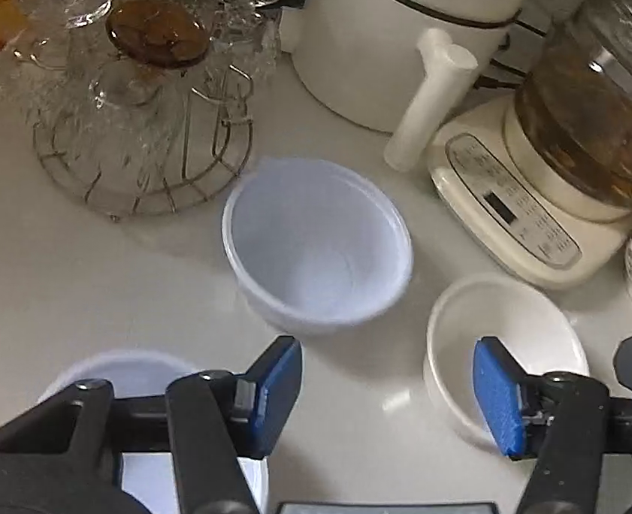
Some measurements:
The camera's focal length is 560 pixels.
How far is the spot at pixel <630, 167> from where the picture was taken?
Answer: Around 38.1 centimetres
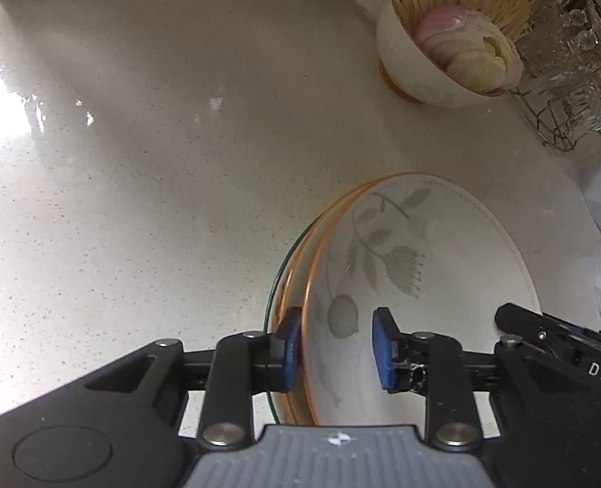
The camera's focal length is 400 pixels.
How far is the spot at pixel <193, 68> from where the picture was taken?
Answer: Around 22.7 centimetres
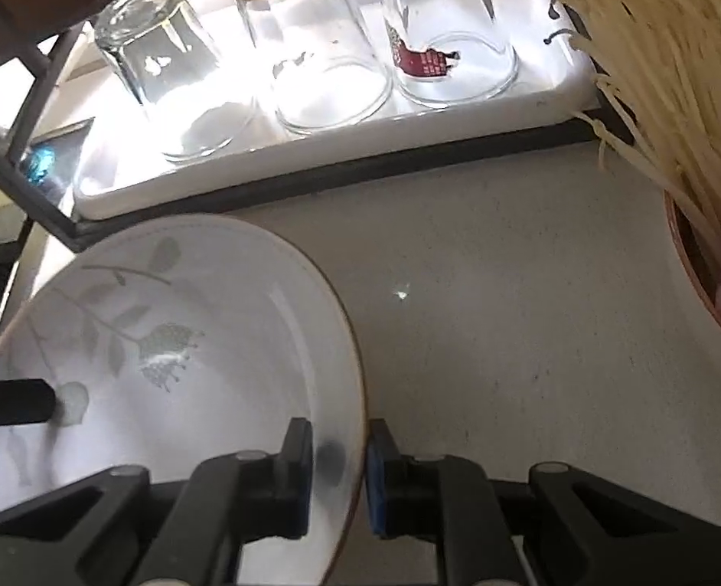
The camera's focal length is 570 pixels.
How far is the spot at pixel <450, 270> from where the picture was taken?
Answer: Around 22.6 centimetres
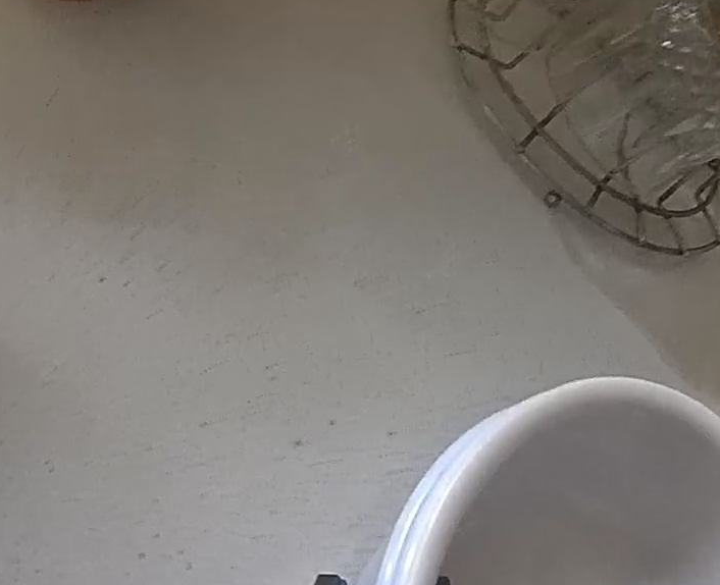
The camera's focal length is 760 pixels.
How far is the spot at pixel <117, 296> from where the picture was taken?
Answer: Around 20.1 centimetres
